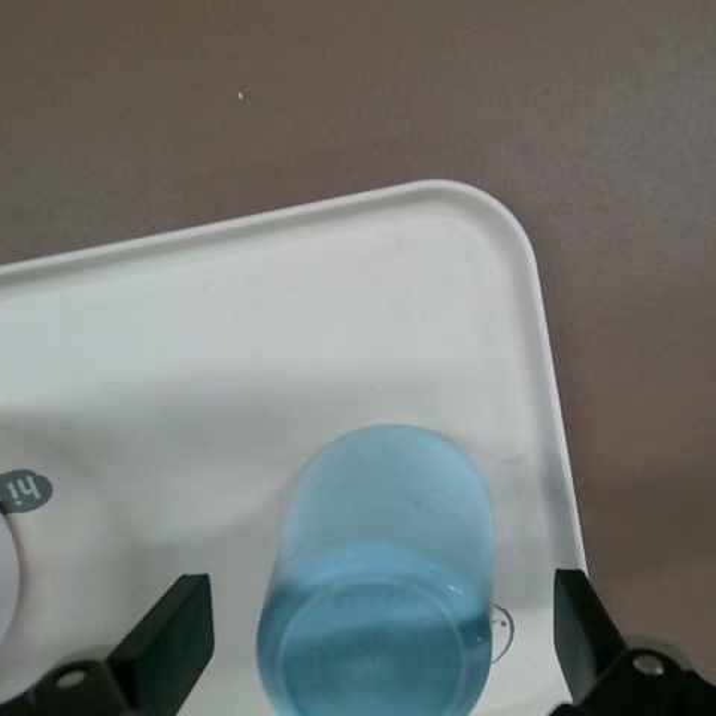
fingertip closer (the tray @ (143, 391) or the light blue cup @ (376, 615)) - The light blue cup
